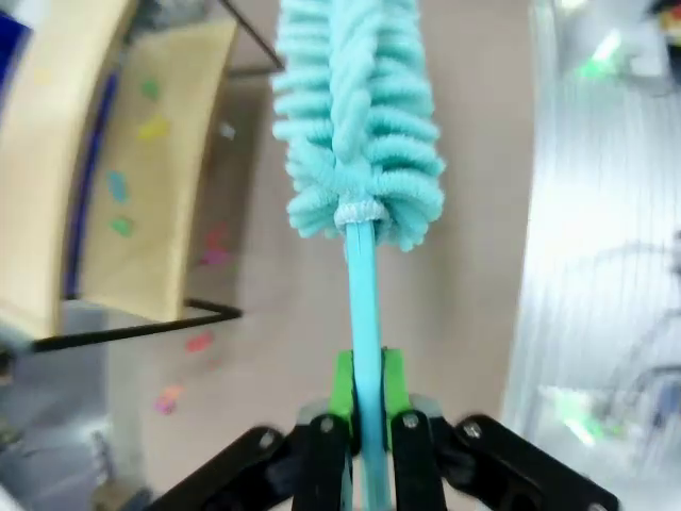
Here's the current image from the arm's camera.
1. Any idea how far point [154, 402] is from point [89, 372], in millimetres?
1622mm
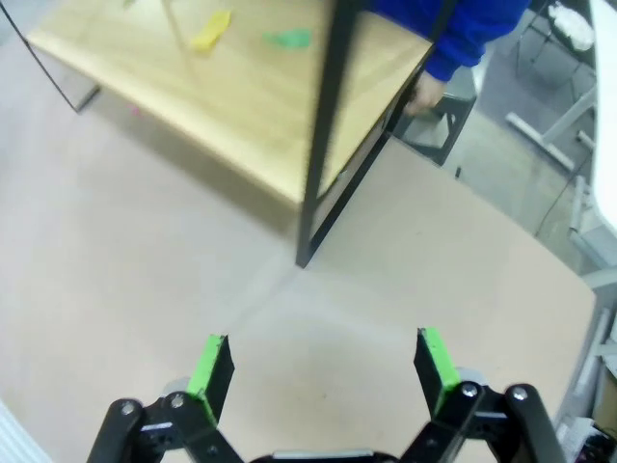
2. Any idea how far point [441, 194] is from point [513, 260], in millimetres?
130mm
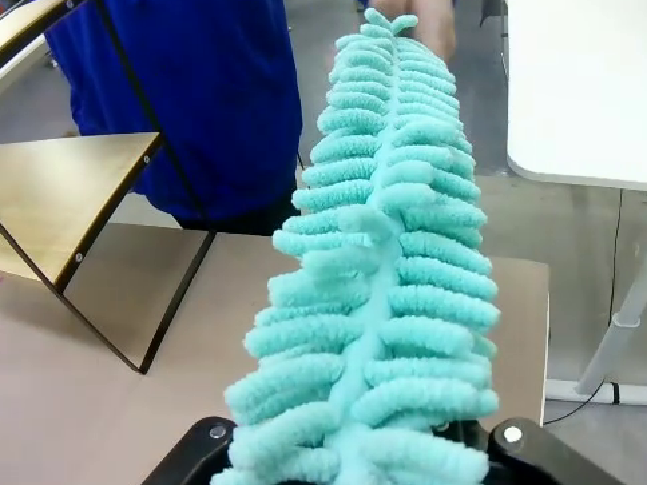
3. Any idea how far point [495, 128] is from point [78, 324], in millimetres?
1772mm
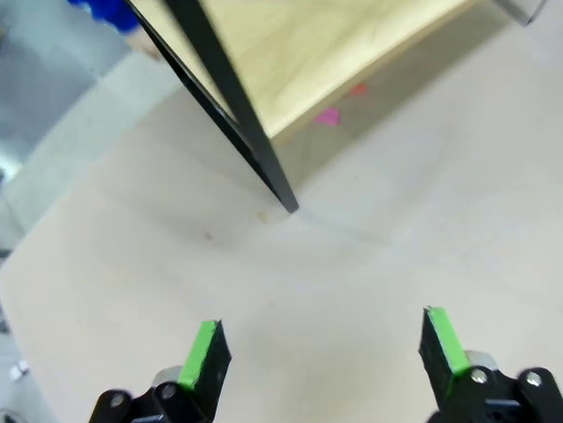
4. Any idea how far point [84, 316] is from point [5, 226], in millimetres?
1686mm
